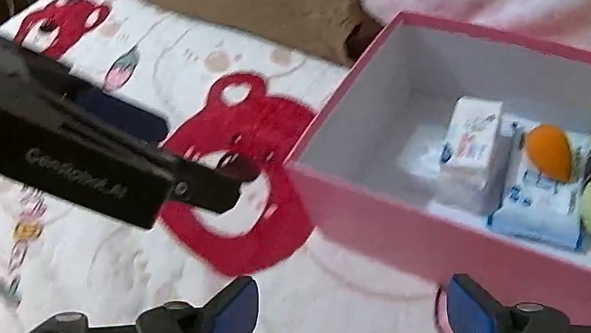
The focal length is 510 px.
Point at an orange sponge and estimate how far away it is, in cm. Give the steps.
Position in the image: (551, 154)
Opposite edges: (548, 124), (548, 178)
Size in pixels = 178 - 124 = 54 px
Actual size ≈ 4.4 cm
Distance from the camera = focal length × actual size / size in pixels = 510 × 4.4 / 54 = 41.6 cm
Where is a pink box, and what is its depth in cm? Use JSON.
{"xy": [423, 233], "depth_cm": 32.4}
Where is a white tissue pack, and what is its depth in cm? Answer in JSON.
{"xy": [472, 141], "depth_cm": 40.2}
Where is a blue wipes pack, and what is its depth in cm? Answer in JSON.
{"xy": [538, 213], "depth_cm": 38.2}
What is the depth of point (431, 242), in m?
0.327
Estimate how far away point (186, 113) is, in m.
0.566
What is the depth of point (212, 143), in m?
0.528
